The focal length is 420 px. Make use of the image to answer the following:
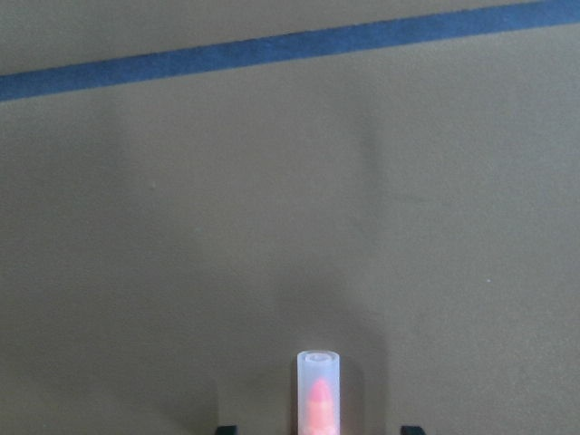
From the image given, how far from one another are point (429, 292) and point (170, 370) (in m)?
0.104

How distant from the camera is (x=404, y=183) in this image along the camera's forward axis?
0.161 m

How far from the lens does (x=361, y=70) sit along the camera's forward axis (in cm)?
16.1

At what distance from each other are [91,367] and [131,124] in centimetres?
9.6

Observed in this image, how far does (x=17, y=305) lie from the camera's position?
0.164m

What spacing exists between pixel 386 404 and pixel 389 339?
25 mm

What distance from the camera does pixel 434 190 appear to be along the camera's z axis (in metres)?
0.161

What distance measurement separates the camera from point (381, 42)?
16.1 cm

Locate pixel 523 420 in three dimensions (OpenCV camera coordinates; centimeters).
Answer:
(8.9, 7.7, 16.1)

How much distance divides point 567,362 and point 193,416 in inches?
5.72

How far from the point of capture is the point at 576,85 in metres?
0.159

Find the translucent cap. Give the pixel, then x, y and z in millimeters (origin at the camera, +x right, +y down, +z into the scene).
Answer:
(319, 391), at (11, 62, 154)

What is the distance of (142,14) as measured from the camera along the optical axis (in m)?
0.163

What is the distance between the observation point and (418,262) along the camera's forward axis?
0.529 ft

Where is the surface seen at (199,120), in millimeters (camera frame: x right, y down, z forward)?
(-35, -38, 163)
